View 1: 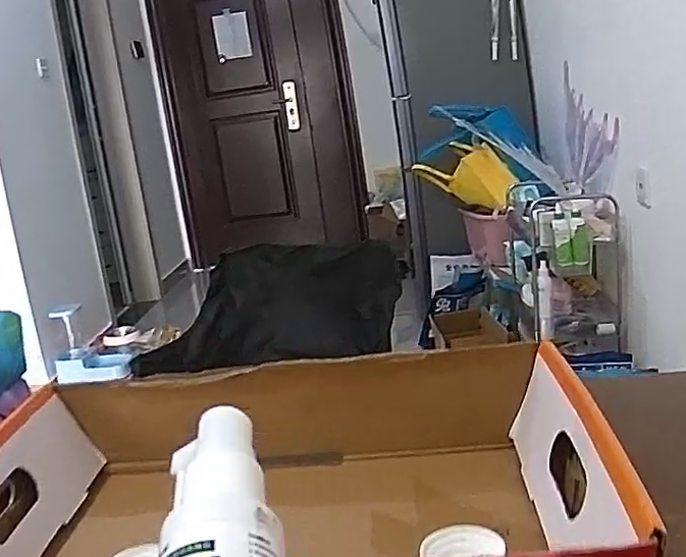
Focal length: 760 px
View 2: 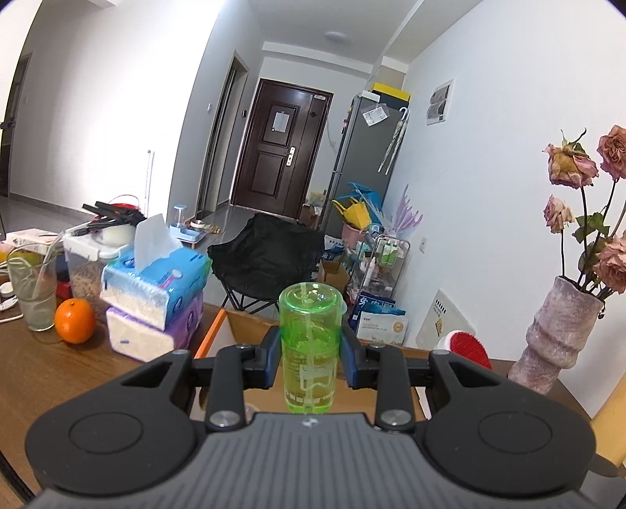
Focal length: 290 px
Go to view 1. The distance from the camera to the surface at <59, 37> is 3.36 meters.
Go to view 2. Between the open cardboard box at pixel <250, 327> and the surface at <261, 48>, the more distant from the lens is the surface at <261, 48>.
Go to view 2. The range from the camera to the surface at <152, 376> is 0.08 meters.
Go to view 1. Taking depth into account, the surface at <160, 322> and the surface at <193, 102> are 1.71 meters apart.
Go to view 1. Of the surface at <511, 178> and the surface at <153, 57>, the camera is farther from the surface at <153, 57>.
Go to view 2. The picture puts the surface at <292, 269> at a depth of 1.57 meters.
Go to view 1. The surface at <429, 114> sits 2.64 meters from the camera.
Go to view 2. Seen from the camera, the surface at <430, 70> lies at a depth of 2.13 meters.
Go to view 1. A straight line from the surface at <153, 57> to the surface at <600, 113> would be 3.33 meters long.
